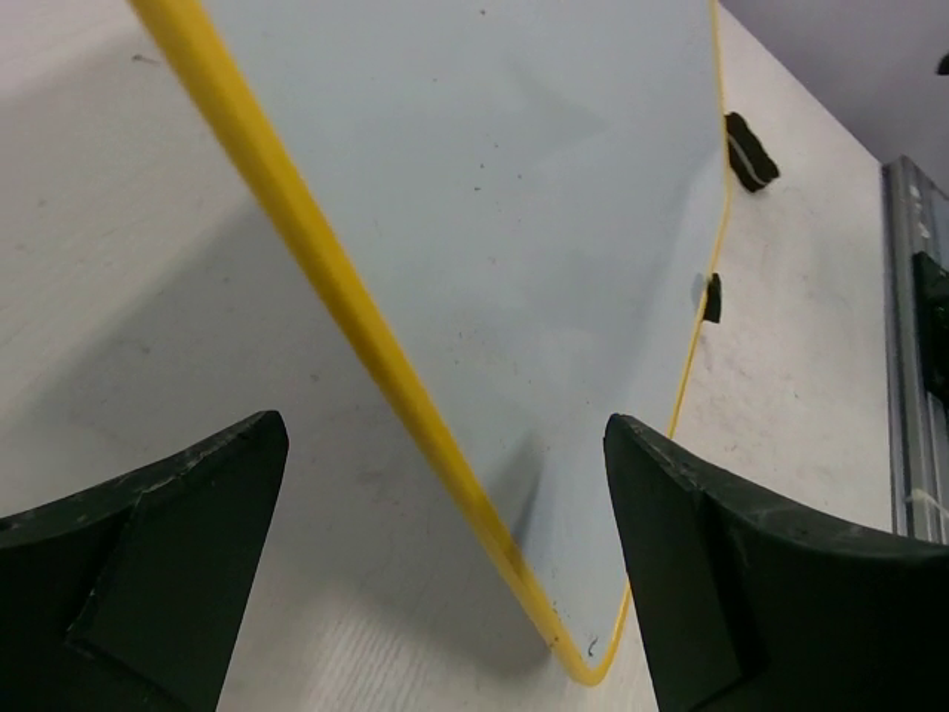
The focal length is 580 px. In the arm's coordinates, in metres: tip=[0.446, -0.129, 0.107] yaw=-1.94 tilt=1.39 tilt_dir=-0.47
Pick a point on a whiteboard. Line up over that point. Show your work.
Whiteboard: at (512, 162)
Going straight down, the gripper lands at: (442, 427)
Error right in the image ~ 0.002 m
Error up in the image ~ 0.063 m
Image right, in the arm's axes = (cos(yaw), sin(yaw)) = (cos(-1.94), sin(-1.94)) = (-0.361, -0.933)
Image up, in the arm's axes = (-sin(yaw), cos(yaw)) = (0.933, -0.361)
Move = error right * image right + error up * image up = 0.002 * (-0.361, -0.933) + 0.063 * (0.933, -0.361) = (0.058, -0.025) m
Target = tip + move = (0.446, -0.129) + (0.058, -0.025) = (0.504, -0.154) m
Length of the move = sqrt(0.058**2 + (-0.025)**2) = 0.063 m
Lined up before the move (within 0.02 m)? 0.063 >= 0.02, so no
